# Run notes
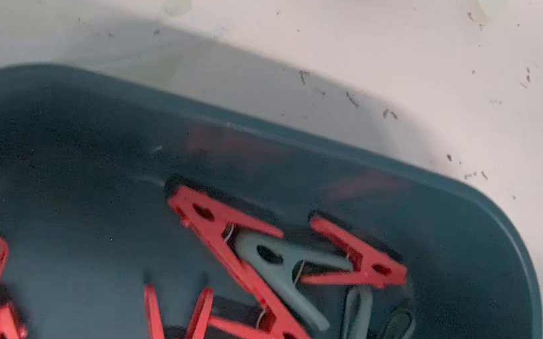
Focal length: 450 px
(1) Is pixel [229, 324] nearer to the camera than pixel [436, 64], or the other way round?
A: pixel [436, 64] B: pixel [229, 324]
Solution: B: pixel [229, 324]
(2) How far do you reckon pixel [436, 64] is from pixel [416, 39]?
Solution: 0.02 metres.
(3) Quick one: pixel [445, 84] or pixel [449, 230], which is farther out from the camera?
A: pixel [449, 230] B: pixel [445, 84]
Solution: B: pixel [445, 84]
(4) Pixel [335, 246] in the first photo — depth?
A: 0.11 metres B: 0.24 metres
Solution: B: 0.24 metres
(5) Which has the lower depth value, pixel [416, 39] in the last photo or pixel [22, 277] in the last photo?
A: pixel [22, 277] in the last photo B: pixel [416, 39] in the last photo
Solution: A: pixel [22, 277] in the last photo
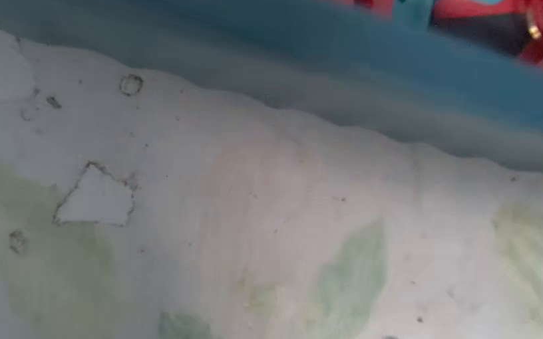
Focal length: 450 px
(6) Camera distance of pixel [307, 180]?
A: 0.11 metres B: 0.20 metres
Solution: A: 0.11 metres
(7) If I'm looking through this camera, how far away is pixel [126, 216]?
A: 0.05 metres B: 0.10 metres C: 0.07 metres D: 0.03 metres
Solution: B: 0.10 metres
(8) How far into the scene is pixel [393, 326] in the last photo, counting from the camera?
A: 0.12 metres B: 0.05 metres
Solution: A: 0.12 metres
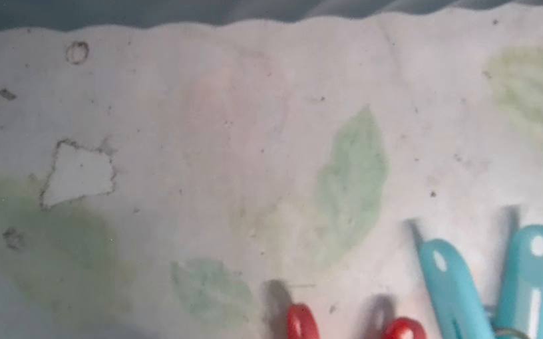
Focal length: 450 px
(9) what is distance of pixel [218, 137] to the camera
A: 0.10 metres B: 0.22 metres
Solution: A: 0.10 metres
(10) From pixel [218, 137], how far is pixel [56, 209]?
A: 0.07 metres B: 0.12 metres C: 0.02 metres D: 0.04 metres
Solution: D: 0.04 metres
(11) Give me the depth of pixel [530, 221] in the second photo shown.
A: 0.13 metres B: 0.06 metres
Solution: A: 0.13 metres
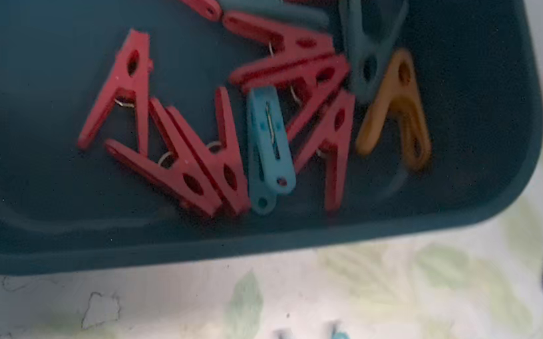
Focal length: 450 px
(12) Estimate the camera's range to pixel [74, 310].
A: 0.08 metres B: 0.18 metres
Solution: B: 0.18 metres
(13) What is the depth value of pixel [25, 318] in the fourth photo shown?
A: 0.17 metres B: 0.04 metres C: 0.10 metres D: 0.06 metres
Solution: A: 0.17 metres
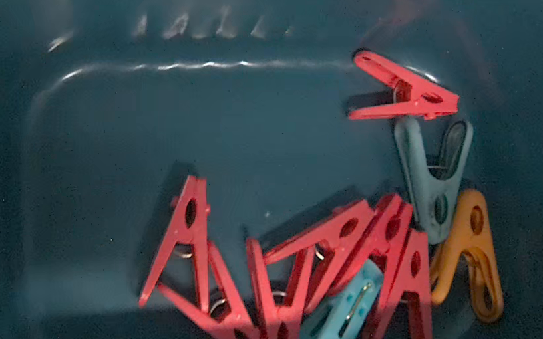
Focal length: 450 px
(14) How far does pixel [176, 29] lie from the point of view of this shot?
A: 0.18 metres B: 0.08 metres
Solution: A: 0.18 metres
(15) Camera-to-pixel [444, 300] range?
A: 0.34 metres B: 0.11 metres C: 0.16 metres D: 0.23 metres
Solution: D: 0.23 metres
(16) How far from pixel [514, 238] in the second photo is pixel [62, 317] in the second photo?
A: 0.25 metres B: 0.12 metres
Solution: B: 0.12 metres
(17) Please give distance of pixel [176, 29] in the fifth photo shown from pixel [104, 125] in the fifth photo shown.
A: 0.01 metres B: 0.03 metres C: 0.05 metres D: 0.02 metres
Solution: C: 0.05 metres
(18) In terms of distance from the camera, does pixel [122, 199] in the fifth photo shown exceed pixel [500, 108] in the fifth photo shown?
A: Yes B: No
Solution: B: No
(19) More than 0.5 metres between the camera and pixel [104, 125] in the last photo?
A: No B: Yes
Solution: A: No
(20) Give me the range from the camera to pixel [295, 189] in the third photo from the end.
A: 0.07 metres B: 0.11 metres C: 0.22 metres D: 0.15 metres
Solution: B: 0.11 metres
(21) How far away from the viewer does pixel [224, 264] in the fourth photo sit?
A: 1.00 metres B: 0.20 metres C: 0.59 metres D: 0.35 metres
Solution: B: 0.20 metres
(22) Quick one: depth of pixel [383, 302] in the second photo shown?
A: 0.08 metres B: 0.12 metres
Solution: B: 0.12 metres
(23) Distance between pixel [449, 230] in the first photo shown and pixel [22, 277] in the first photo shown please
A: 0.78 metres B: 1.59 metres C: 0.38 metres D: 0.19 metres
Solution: D: 0.19 metres
